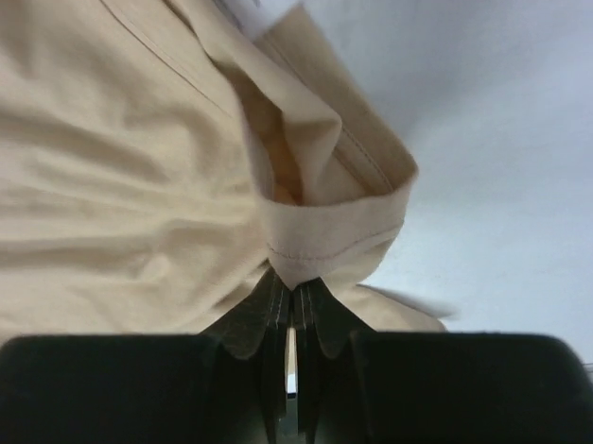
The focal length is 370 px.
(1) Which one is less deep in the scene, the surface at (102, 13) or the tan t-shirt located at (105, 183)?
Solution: The surface at (102, 13).
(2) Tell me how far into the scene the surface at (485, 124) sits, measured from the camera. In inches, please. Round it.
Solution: 6 in.
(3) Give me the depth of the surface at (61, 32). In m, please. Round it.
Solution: 0.14 m.
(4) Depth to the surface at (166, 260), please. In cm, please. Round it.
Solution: 22 cm.
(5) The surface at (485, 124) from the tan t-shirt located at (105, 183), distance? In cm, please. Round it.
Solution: 18 cm.
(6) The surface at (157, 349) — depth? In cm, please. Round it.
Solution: 3 cm.
